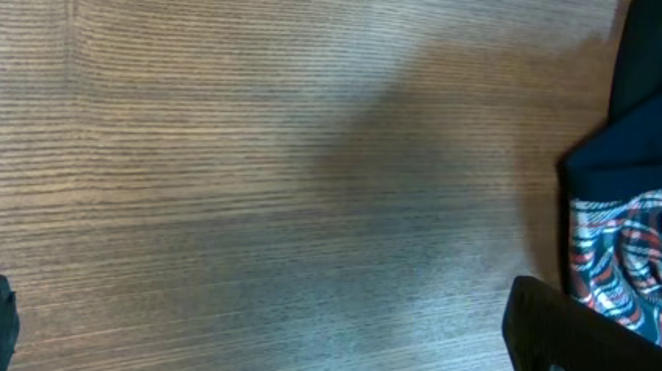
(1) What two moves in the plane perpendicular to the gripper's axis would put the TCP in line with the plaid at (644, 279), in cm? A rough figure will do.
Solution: The sideways and vertical offset from the gripper's axis to the plaid at (644, 279) is 23 cm right and 15 cm down.
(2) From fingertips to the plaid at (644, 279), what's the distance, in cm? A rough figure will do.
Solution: The distance from the fingertips to the plaid at (644, 279) is 32 cm.
